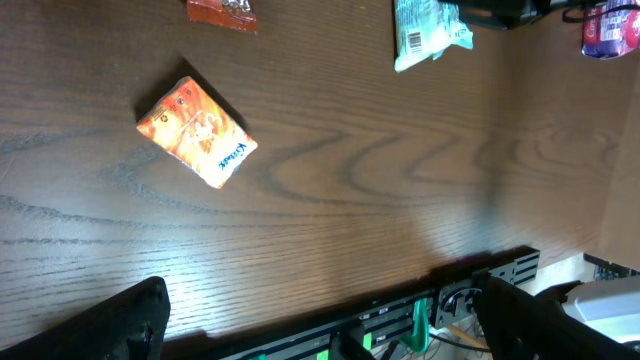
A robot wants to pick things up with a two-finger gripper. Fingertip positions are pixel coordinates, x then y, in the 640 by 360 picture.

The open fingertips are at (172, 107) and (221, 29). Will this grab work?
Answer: No

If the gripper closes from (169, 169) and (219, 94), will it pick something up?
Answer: Yes

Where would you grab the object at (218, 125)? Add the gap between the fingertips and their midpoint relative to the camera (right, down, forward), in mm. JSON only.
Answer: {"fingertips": [[166, 167], [226, 101]], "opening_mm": 71, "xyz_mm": [-101, -38, 260]}

